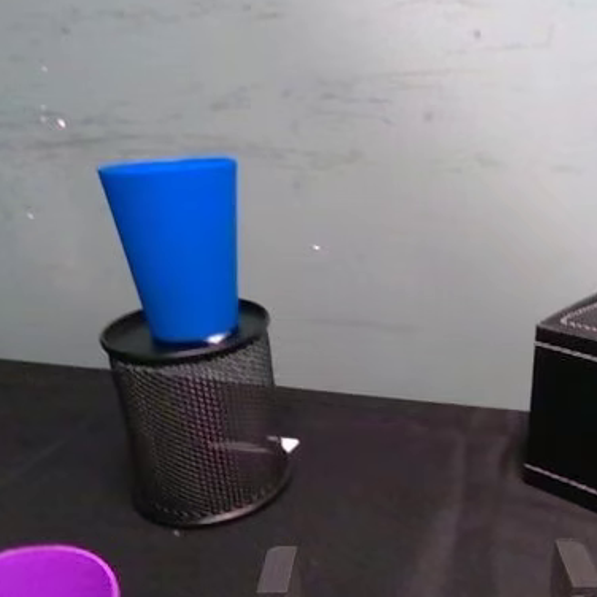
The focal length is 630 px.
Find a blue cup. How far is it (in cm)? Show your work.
Location: (170, 204)
Edges: (124, 251), (235, 249)
Span in pixels = √((235 − 124)² + (251 − 249)²) = 111 px
Real span ≈ 5.1 cm
Depth = focal length × real span ÷ span in pixels = 630 × 5.1 ÷ 111 = 28.9 cm
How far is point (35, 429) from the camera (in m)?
0.430
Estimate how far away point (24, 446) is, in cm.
41.0
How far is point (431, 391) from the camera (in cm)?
75.9
